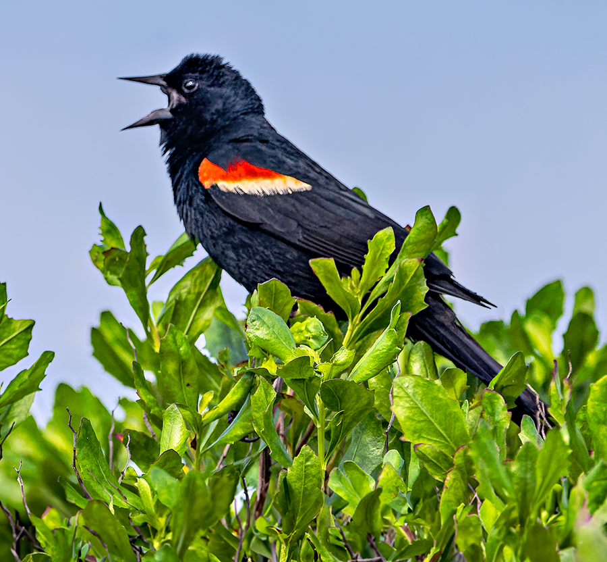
> Seen from the camera, which is farther off, the point at [272, 197] or the point at [381, 284]?
The point at [272, 197].
> How far into the scene is the point at [532, 350], counting from the camera (cm)?
~32.5 cm.
> From the viewpoint of this shot, is the red-winged blackbird at pixel [283, 207] under 30 cm away?
No.
